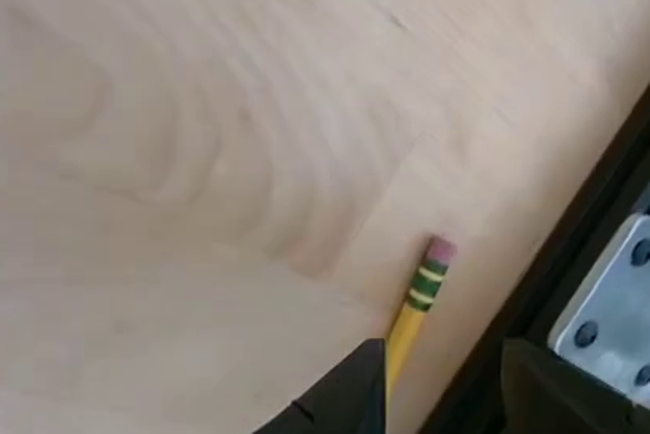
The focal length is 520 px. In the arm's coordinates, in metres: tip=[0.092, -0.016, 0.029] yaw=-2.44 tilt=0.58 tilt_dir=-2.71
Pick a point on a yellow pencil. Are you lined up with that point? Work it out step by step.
Yellow pencil: at (430, 273)
Spot straight below the gripper: (356, 281)
Offset right in the image ≈ 0.022 m
Offset up in the image ≈ -0.003 m
Image right, in the arm's axes = (cos(yaw), sin(yaw)) = (cos(-2.44), sin(-2.44)) = (-0.764, -0.645)
Image up, in the arm's axes = (-sin(yaw), cos(yaw)) = (0.645, -0.764)
Move = offset right × image right + offset up × image up = 0.022 × (-0.764, -0.645) + (-0.003) × (0.645, -0.764) = (-0.019, -0.012) m
New position = tip + move = (0.092, -0.016) + (-0.019, -0.012) = (0.073, -0.028) m
Length of the move = √((-0.019)² + (-0.012)²) = 0.022 m
Lined up (within 0.02 m)? 0.022 ≥ 0.02, so no
